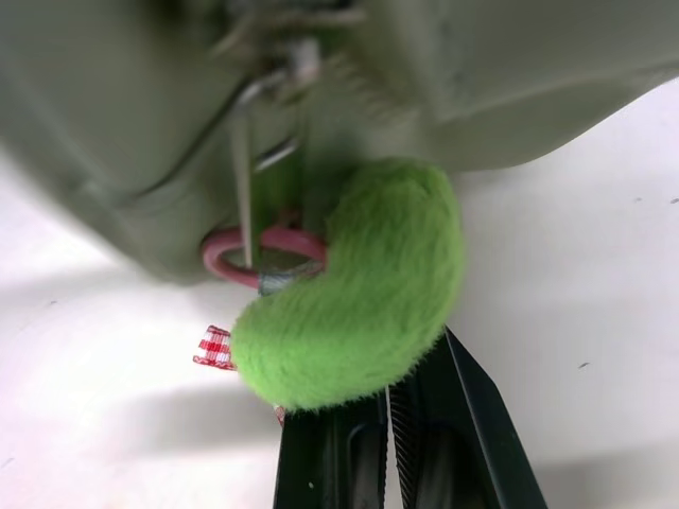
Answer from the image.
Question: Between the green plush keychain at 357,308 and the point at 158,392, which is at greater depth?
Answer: the point at 158,392

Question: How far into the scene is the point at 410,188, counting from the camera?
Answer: ~2.4 inches

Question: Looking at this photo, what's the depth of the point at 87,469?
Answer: ~4.0 inches

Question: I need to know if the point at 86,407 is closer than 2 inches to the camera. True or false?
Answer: false

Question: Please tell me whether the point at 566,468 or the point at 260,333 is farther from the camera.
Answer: the point at 566,468

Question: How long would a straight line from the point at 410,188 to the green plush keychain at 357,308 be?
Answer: ~0.8 inches

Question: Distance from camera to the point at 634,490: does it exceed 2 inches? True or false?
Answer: true

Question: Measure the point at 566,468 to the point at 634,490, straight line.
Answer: ~0.8 inches

